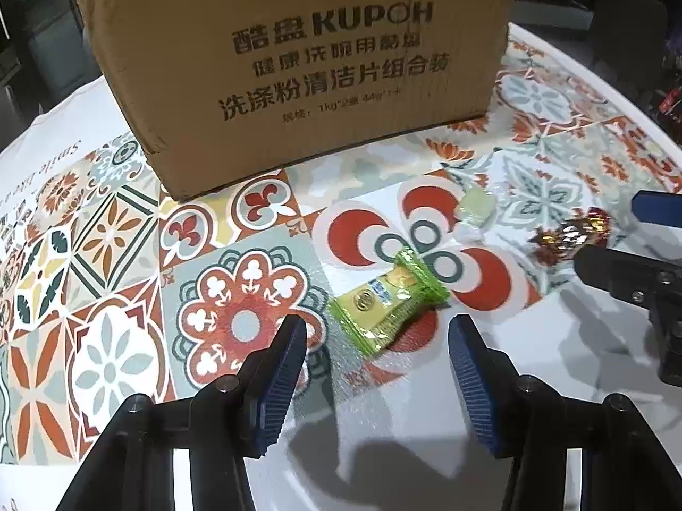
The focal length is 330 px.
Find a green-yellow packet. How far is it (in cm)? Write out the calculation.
Pixel: (389, 299)
Endpoints: (346, 333), (430, 270)
Apparent size = √((430 − 346)² + (333 − 270)²) = 105 px
True size ≈ 4.7 cm
Distance = focal length × true size ÷ apparent size = 330 × 4.7 ÷ 105 = 14.8 cm
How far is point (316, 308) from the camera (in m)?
0.149
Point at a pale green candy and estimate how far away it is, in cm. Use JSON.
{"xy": [474, 204], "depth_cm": 17.0}
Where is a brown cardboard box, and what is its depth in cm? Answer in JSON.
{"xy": [306, 53], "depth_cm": 14.1}
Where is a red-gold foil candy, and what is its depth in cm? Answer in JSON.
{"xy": [572, 236], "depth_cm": 15.1}
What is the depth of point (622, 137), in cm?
23.2
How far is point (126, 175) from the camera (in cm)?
20.8
